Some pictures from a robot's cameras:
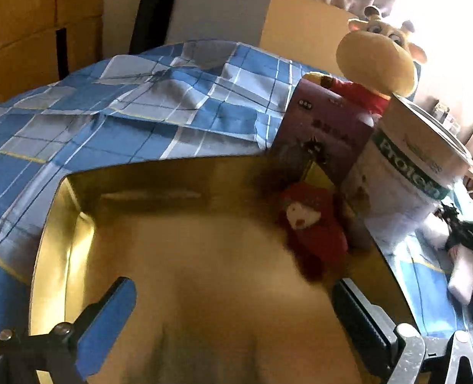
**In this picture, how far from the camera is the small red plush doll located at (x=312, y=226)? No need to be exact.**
9 in

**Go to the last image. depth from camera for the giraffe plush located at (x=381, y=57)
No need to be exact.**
8 in

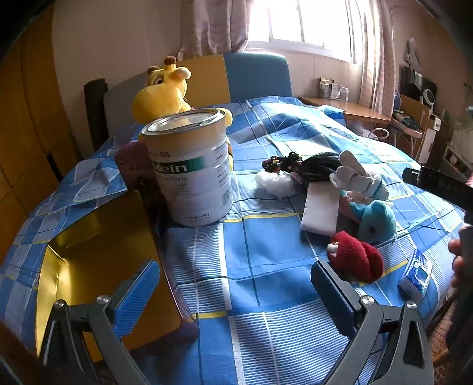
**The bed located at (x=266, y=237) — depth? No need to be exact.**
11 in

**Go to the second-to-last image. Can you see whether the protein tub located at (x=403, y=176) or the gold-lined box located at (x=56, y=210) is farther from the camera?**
The protein tub

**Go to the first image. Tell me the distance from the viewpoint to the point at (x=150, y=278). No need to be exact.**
7 in

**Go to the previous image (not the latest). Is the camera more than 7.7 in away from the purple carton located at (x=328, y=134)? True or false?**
True

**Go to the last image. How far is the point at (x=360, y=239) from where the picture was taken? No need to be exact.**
9 in

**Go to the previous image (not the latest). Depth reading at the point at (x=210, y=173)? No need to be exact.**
10 in

